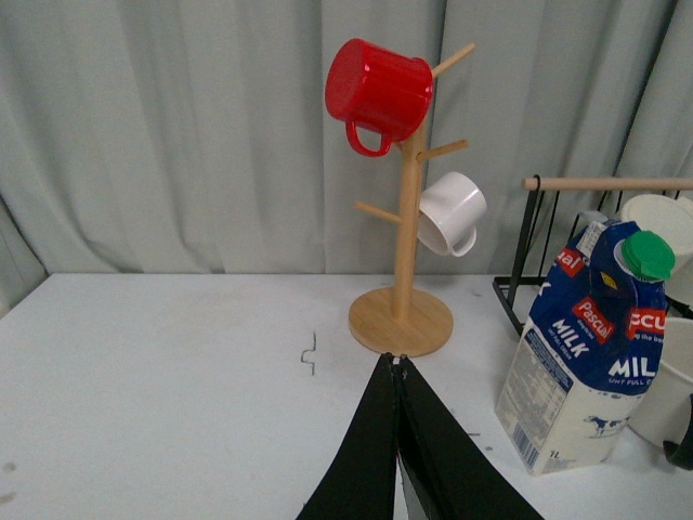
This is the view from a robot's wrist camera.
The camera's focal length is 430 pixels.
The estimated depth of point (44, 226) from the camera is 0.569 metres.
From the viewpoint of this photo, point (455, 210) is 0.454 metres away.
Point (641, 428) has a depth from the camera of 0.385 metres.
